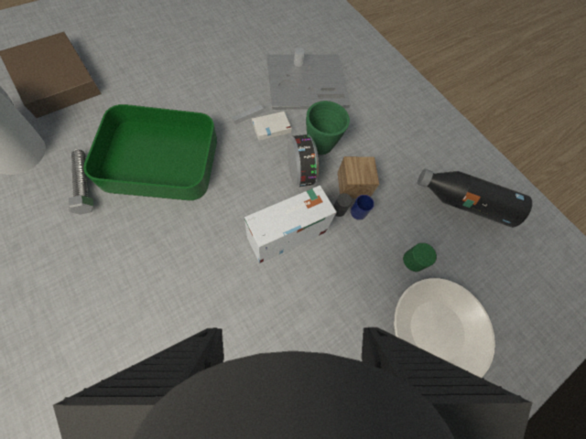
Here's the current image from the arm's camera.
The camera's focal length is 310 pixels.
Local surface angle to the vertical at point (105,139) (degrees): 0
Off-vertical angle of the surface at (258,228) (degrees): 90
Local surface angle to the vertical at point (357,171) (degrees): 90
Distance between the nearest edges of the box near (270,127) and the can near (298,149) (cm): 5.1
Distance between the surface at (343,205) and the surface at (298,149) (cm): 11.3
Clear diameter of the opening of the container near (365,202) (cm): 2.8
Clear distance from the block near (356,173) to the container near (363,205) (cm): 1.1
